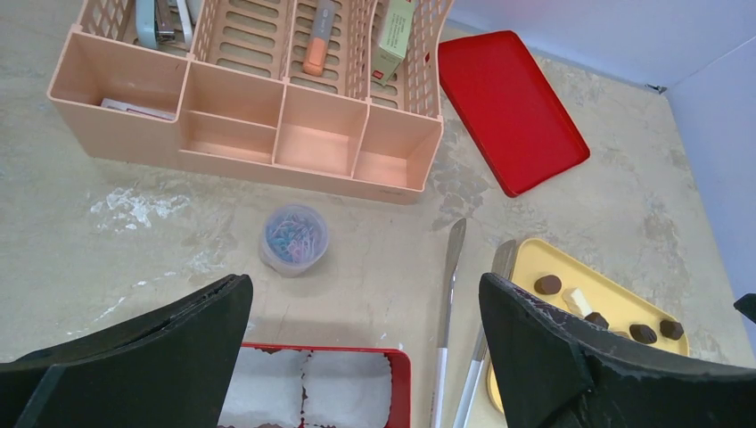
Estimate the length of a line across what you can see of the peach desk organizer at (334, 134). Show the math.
Physical size: about 33.4 cm
Opposite edges: (54, 76), (439, 102)
Size in pixels = sqrt((439 - 54)^2 + (102 - 76)^2) = 386 px
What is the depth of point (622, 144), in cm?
66.5
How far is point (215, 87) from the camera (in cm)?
34.2
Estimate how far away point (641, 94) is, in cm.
74.5
